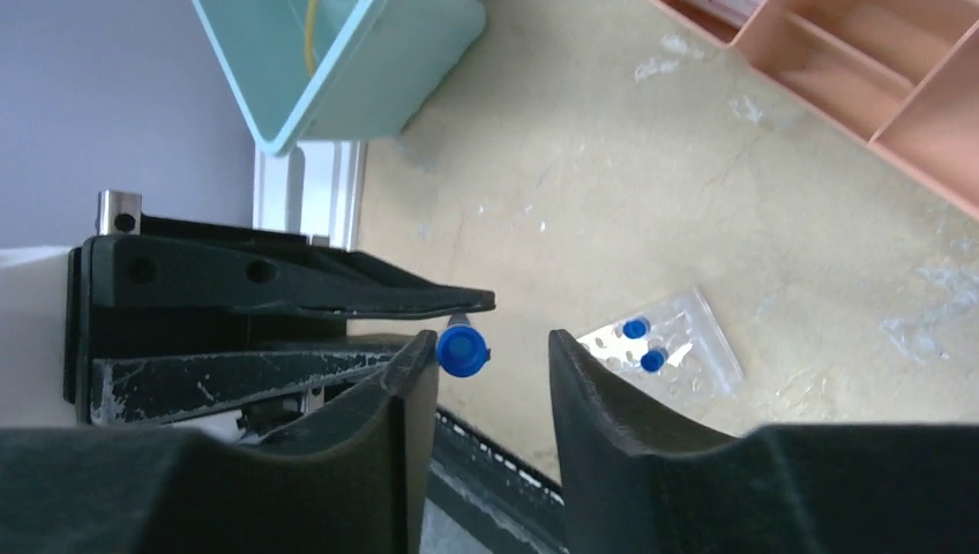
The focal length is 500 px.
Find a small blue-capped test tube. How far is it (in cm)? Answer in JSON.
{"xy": [460, 349], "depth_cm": 13.5}
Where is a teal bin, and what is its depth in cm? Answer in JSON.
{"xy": [389, 43], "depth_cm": 38.5}
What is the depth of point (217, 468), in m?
0.037
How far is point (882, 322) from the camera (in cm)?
30.9
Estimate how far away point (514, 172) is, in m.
0.456
